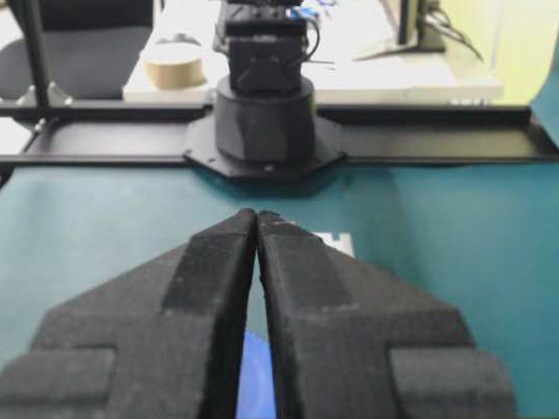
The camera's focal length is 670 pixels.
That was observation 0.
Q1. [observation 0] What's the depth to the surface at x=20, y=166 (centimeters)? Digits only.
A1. 74.6

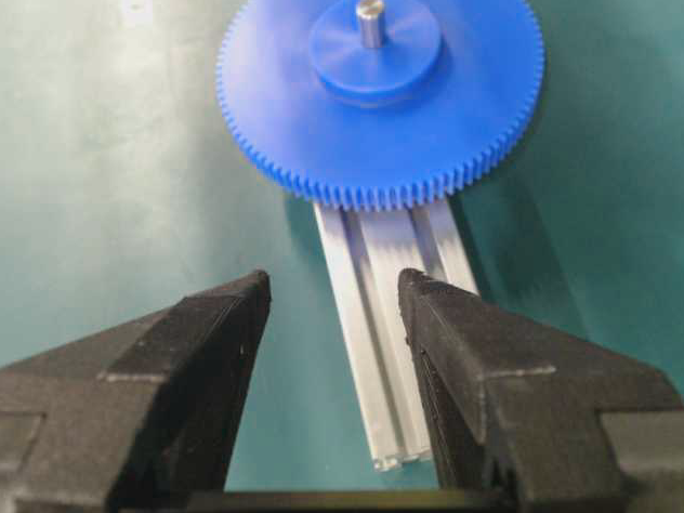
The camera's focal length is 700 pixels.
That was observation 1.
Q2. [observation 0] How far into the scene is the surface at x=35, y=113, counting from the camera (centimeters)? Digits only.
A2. 85.7

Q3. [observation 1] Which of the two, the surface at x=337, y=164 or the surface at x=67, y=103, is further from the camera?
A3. surface at x=67, y=103

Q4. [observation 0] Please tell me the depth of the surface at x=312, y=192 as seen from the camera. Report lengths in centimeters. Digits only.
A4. 69.5

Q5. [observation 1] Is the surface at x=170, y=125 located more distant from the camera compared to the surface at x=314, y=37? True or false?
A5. True.

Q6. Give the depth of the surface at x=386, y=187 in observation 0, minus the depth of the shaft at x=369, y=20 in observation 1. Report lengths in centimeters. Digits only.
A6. 41.3

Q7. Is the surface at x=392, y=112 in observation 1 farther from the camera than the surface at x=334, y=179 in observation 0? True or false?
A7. False.

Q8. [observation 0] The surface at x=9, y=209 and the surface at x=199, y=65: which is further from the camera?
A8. surface at x=199, y=65

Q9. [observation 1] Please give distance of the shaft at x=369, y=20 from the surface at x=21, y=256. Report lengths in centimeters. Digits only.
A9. 21.1

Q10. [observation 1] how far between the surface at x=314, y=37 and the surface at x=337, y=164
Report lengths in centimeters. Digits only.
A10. 6.4

